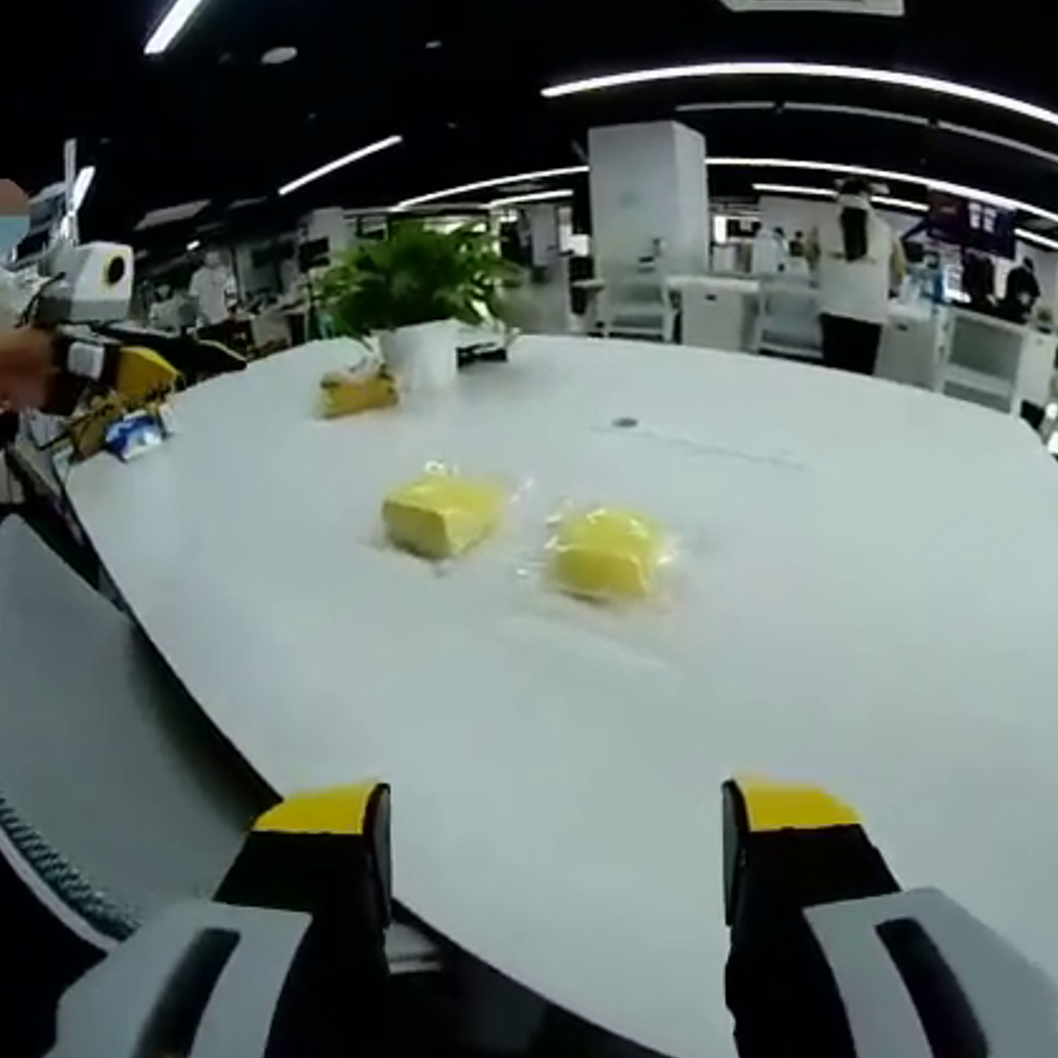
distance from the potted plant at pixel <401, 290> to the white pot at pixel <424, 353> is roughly 12.8 centimeters
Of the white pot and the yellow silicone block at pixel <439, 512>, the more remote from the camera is the white pot.
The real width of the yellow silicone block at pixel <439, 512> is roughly 10.1 centimeters.
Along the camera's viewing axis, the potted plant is 79.8 centimeters out.
